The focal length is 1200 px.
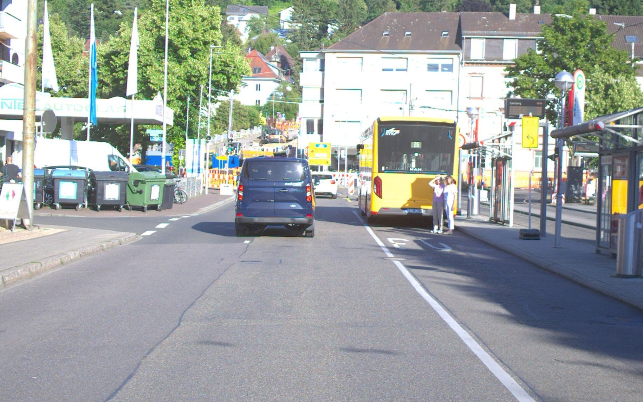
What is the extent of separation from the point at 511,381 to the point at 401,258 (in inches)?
557

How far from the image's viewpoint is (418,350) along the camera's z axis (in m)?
11.2

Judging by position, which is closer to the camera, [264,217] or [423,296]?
[423,296]

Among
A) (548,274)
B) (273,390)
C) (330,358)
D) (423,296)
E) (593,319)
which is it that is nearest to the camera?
(273,390)

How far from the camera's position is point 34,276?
18389mm

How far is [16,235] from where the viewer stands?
87.7 ft

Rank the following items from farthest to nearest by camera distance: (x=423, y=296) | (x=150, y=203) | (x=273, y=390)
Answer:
(x=150, y=203) > (x=423, y=296) > (x=273, y=390)

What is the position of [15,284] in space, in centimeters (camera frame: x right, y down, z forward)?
(-440, 120, 1733)

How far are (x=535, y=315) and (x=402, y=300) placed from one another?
6.13 ft

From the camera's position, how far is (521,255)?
25.1 meters

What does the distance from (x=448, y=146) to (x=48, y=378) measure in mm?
26494

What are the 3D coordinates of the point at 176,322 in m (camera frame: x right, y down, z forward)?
(-1.56, 1.30, 12.96)

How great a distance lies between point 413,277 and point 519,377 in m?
9.53

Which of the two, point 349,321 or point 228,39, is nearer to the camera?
point 349,321

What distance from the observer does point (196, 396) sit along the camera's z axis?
858cm

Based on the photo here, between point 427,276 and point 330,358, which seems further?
point 427,276

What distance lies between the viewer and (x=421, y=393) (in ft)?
28.9

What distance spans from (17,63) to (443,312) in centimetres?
5448

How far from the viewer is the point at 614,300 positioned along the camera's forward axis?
16714 millimetres

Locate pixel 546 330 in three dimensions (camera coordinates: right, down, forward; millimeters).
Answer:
(2444, 1396, 13059)

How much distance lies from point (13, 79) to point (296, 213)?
38967mm

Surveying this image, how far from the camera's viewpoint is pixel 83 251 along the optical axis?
22.7m

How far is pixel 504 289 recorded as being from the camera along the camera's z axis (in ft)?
58.3
